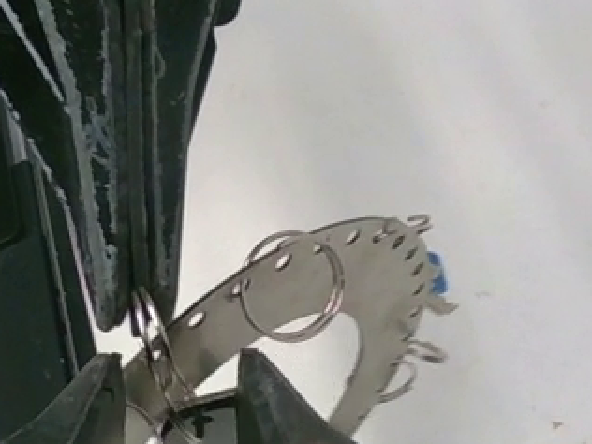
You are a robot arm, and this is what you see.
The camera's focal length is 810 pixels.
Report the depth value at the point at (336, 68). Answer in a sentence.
The camera sees the point at (336, 68) at a depth of 54.7 centimeters.
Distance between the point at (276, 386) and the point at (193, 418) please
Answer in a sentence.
distance from the point at (276, 386) to the point at (193, 418) is roughly 3.8 centimeters
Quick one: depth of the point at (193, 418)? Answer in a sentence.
In this image, the depth of the point at (193, 418) is roughly 15.4 centimeters.
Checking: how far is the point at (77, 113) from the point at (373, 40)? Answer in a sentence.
distance from the point at (77, 113) to the point at (373, 40) is roughly 43.5 centimeters
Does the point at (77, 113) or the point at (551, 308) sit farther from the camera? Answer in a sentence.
As for the point at (77, 113) and the point at (551, 308), the farther away is the point at (551, 308).
